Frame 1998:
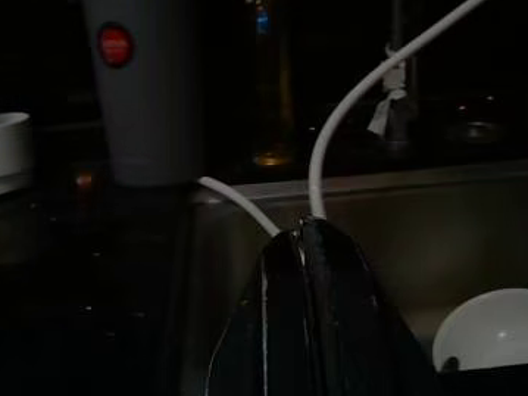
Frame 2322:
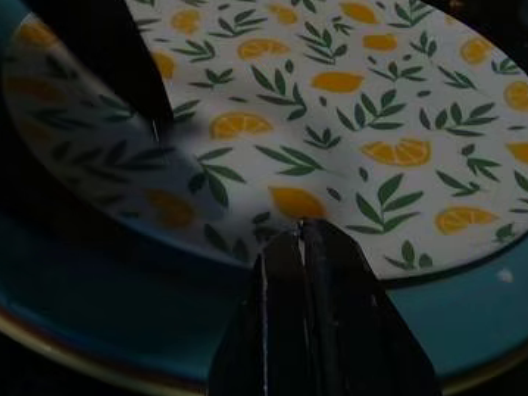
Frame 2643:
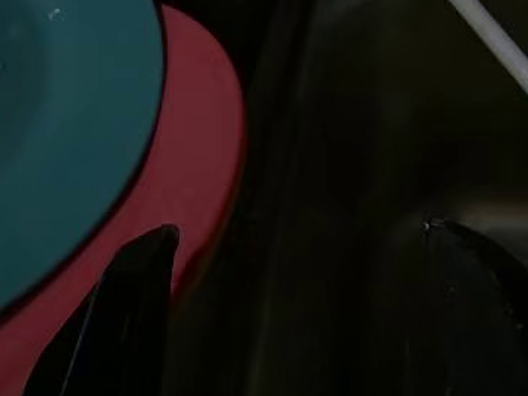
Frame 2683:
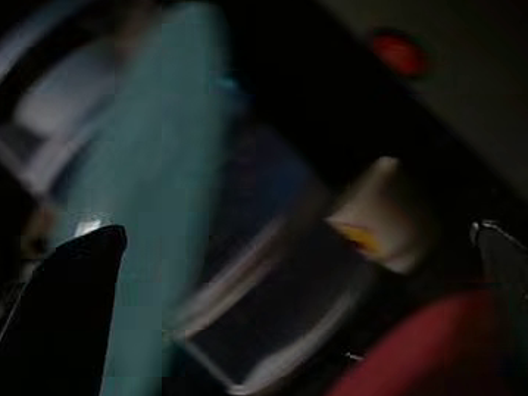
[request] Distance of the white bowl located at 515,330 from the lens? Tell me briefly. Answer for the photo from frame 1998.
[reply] I'd estimate 63.1 cm.
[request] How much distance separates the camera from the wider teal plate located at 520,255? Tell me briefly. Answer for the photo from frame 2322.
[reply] That's 14.5 cm.
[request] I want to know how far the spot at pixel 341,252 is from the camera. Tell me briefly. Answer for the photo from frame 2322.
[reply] That's 9.1 cm.
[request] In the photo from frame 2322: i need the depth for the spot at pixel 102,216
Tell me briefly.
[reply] Roughly 13.2 cm.
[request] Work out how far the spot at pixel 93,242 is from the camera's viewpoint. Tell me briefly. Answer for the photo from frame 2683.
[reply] The depth is 10.8 cm.
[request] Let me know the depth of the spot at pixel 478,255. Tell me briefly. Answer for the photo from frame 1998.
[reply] 70.4 cm or so.
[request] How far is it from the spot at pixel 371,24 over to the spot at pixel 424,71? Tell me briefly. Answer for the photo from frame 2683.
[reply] It's about 4.6 cm.
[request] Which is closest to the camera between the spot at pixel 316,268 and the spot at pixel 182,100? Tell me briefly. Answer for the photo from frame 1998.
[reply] The spot at pixel 316,268, I think.
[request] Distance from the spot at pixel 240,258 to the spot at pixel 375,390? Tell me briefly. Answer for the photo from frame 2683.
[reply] Approximately 19.3 cm.
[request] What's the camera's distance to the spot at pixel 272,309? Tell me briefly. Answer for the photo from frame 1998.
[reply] Estimated at 8.1 cm.
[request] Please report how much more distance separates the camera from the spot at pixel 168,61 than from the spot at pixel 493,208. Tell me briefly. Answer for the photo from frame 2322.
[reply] It's 4.1 cm deeper.
